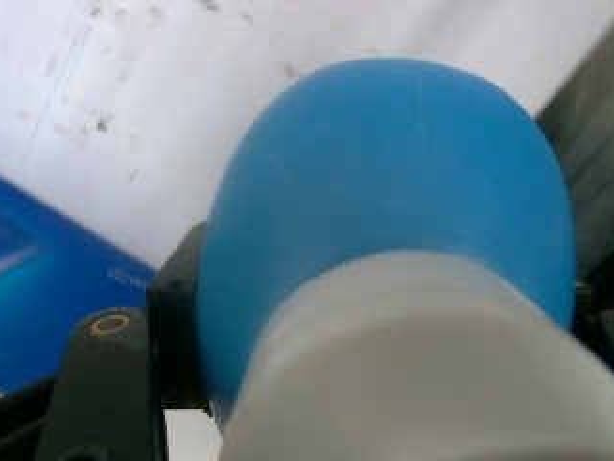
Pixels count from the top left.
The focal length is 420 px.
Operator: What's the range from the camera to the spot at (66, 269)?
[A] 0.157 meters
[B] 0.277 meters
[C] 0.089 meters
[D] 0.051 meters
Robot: [B]
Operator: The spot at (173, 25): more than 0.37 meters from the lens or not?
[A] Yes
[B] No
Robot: [B]
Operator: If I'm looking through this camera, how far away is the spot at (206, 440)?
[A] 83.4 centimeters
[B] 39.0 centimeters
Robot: [B]
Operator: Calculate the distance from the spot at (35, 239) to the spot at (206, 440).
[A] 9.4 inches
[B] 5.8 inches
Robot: [A]
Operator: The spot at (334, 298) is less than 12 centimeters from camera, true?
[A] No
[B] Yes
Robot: [B]
